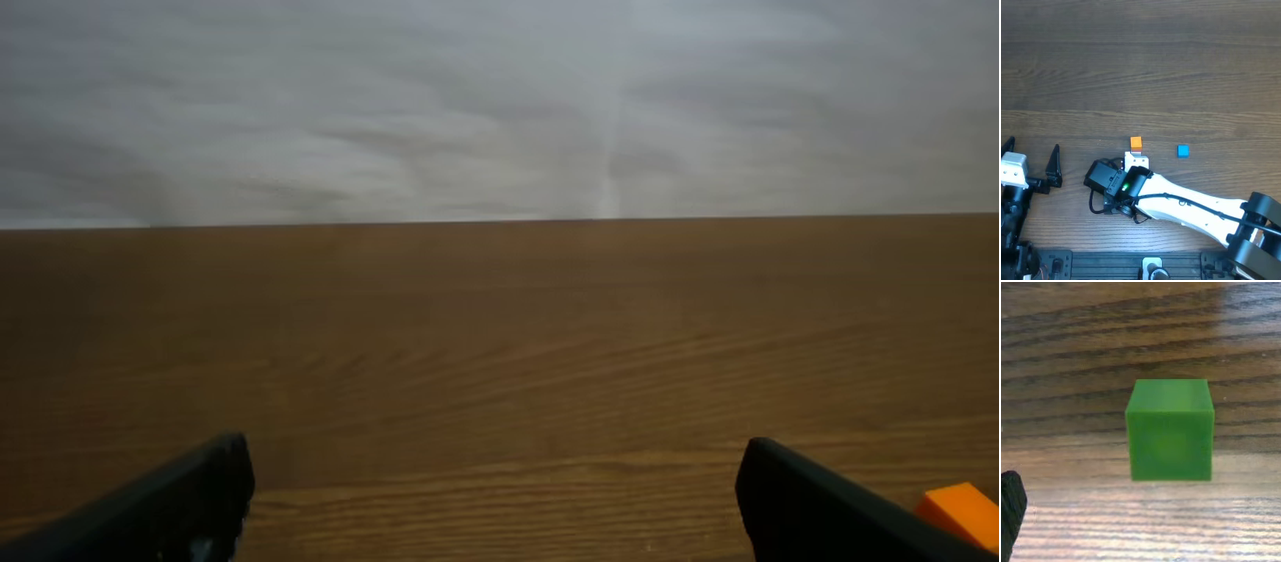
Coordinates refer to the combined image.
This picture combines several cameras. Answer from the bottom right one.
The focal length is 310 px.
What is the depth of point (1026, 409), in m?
0.119
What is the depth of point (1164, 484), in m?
0.132
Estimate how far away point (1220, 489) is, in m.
0.132
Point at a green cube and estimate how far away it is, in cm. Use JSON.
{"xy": [1170, 442], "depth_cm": 9.1}
